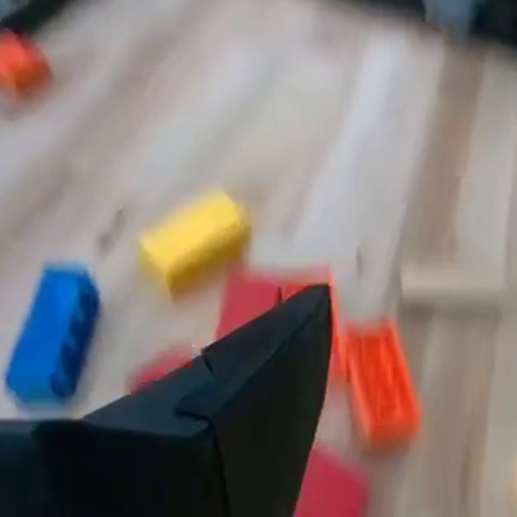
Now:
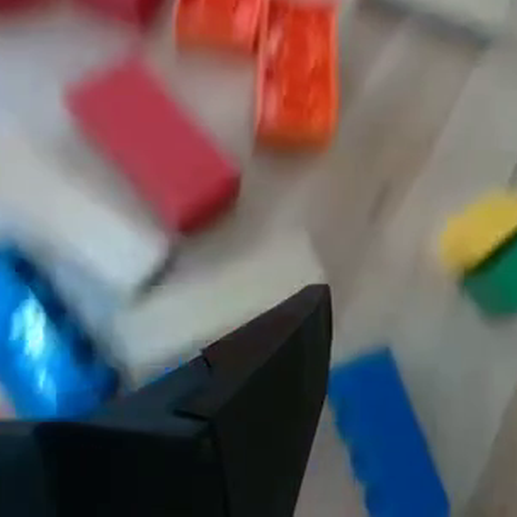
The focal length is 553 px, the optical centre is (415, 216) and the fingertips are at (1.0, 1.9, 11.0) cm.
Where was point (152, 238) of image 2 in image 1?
out of view
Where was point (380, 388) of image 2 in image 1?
out of view
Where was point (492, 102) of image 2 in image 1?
out of view
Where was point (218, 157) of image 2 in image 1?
[347, 473]
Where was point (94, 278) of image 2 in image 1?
out of view
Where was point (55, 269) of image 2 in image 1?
out of view
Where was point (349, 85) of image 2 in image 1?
[416, 379]
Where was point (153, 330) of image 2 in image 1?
out of view
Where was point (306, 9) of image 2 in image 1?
[374, 336]
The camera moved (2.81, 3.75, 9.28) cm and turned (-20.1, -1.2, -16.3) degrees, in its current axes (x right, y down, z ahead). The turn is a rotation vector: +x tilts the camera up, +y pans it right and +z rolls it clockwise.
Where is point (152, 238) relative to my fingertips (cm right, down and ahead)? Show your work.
Same point in image 1: out of view, so can't triangulate
Depth ≈ 20.2 cm
Right of the camera = (x − centre x) × depth / focal length = (152 − 415) × 20.2 / 553 = -9.6 cm
Down from the camera = (y − centre y) × depth / focal length = (238 − 216) × 20.2 / 553 = 0.8 cm
Offset = (right, down, depth) − fingertips = (-9.6, 0.8, 20.2) − (1.0, 1.9, 11.0) = (-10.6, -1.1, 9.2) cm
Between the fingers? no
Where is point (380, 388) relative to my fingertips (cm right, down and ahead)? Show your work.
Same point in image 1: out of view, so can't triangulate
Depth ≈ 20.2 cm
Right of the camera = (x − centre x) × depth / focal length = (380 − 415) × 20.2 / 553 = -1.3 cm
Down from the camera = (y − centre y) × depth / focal length = (388 − 216) × 20.2 / 553 = 6.3 cm
Offset = (right, down, depth) − fingertips = (-1.3, 6.3, 20.2) − (1.0, 1.9, 11.0) = (-2.3, 4.4, 9.2) cm
Between the fingers? no
